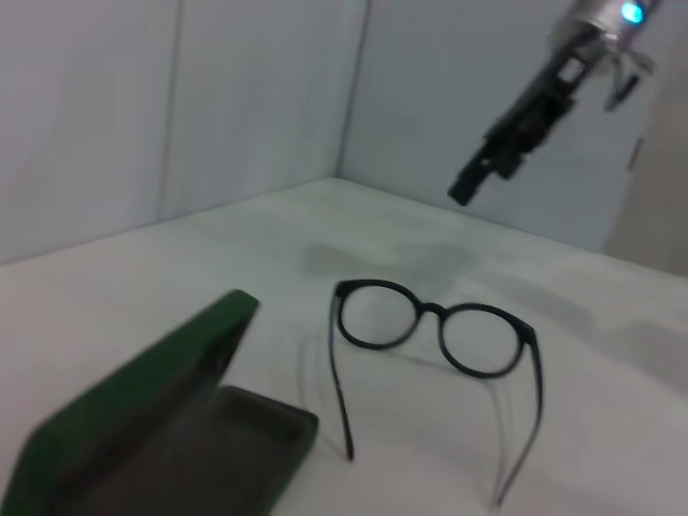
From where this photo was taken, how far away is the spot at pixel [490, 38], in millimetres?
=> Maybe 833 millimetres.
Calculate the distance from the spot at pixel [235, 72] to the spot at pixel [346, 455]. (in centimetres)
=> About 45.3 centimetres.
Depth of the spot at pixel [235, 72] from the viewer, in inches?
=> Approximately 27.0 inches.
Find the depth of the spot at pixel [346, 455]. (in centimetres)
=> The camera is 36.9 centimetres from the spot at pixel [346, 455].
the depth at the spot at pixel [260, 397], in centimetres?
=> I'd estimate 37.5 centimetres.
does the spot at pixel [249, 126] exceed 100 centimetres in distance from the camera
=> no
